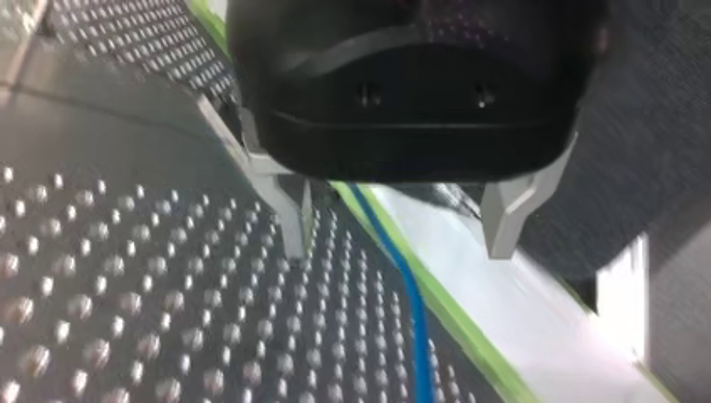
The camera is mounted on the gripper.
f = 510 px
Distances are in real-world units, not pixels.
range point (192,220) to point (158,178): 32 mm.
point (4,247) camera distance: 185 mm.
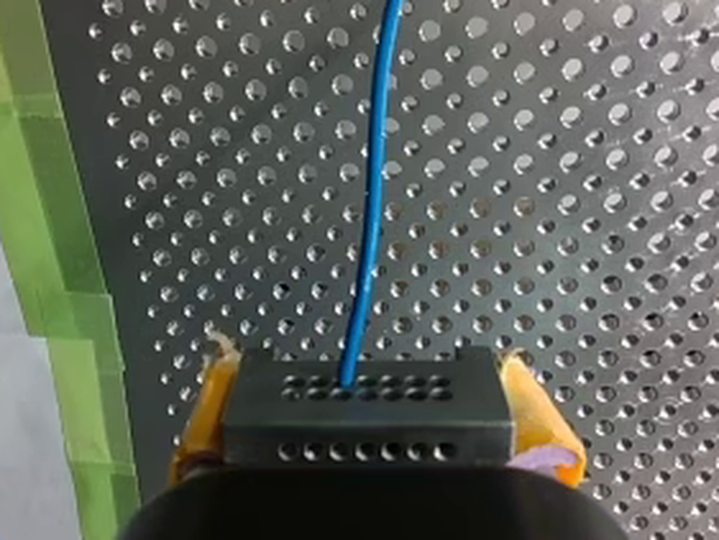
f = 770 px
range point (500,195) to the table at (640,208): 63 mm.
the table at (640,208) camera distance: 351 mm.
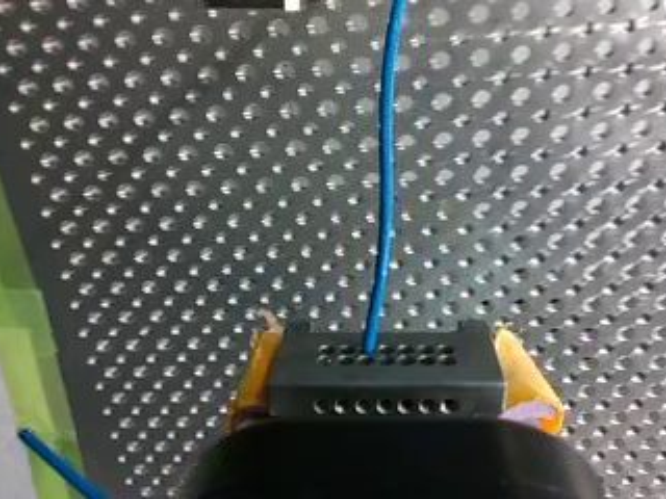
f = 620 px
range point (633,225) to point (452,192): 100 mm.
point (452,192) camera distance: 339 mm.
